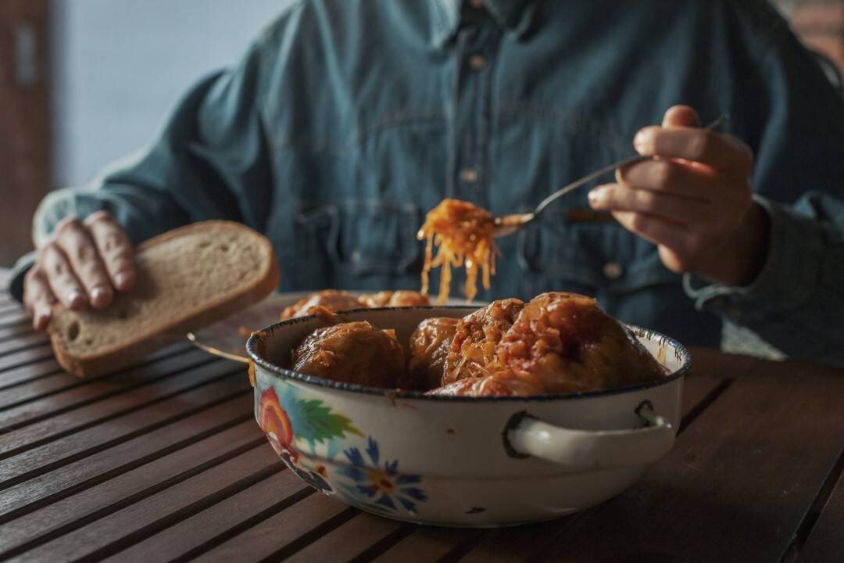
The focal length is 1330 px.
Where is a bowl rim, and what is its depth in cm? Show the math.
Pixel: (455, 399)
Endpoints: (250, 359), (685, 372)
Apparent size = √((685 − 250)² + (372 − 359)²) = 435 px
Real size ≈ 21.5 cm
Depth = focal length × real size ÷ apparent size = 1330 × 21.5 ÷ 435 = 65.7 cm
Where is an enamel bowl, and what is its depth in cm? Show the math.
Pixel: (459, 435)
Endpoints: (256, 418), (668, 449)
Apparent size = √((668 − 256)² + (449 − 418)²) = 413 px
Real size ≈ 19.9 cm
Depth = focal length × real size ÷ apparent size = 1330 × 19.9 ÷ 413 = 64.1 cm
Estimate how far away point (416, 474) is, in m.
0.636
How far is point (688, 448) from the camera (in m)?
0.779
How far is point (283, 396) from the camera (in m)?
0.657
